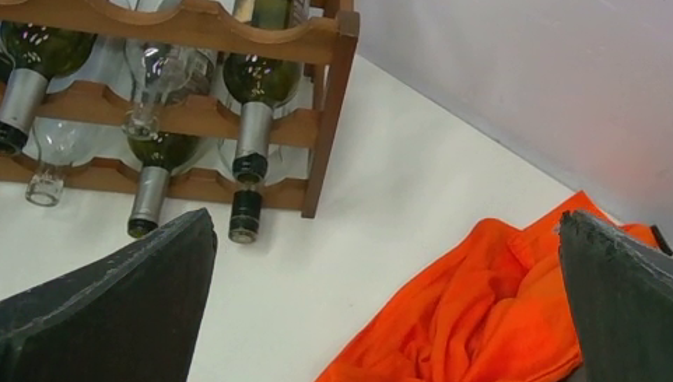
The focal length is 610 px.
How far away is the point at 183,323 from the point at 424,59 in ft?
2.317

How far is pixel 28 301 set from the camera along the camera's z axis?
9.5 centimetres

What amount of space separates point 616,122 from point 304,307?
41.1 cm

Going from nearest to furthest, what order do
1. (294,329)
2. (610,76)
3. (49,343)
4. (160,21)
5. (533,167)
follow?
1. (49,343)
2. (160,21)
3. (294,329)
4. (610,76)
5. (533,167)

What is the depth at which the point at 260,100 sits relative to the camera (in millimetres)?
546

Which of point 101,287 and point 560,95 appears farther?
point 560,95

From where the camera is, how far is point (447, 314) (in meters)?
0.575

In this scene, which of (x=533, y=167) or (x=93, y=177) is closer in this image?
(x=93, y=177)

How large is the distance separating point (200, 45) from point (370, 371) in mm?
319

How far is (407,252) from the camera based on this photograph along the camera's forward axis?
664 mm

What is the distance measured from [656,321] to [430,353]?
49.6 centimetres

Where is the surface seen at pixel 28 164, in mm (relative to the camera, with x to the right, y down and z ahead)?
(-299, -27, 618)

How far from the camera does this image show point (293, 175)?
25.99 inches

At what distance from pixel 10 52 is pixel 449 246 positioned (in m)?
0.466

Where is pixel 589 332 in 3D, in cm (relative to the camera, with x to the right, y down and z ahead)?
(5.3, 2.9, 12.3)

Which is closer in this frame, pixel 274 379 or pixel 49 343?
pixel 49 343

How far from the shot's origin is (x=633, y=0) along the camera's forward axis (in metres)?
0.577

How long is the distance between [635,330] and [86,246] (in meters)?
0.589

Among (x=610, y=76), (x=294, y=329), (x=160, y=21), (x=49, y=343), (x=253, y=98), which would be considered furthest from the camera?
(x=610, y=76)

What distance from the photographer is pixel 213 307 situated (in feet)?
1.958

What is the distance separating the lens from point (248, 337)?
1.922 feet

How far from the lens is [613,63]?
633mm

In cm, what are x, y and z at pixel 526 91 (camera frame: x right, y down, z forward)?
(23.6, -12.3, 72.5)
